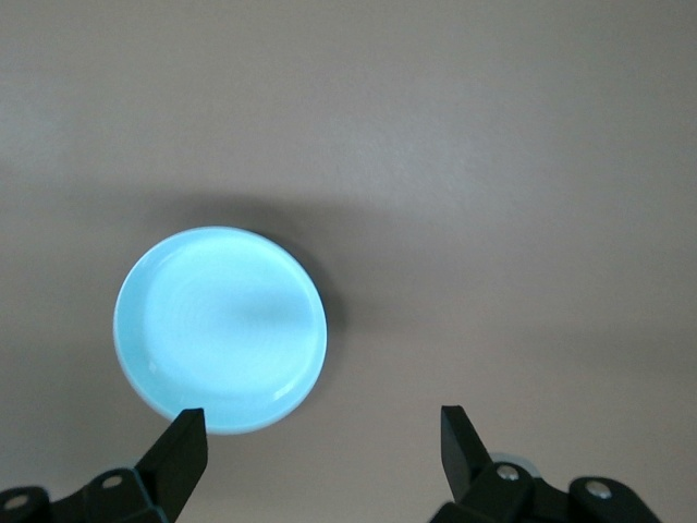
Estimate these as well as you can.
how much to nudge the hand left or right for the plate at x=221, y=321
10.5 centimeters left.
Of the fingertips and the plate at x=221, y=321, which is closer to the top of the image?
The plate at x=221, y=321.
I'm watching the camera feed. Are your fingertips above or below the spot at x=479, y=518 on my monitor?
Above.
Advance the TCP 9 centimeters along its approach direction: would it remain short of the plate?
Yes.
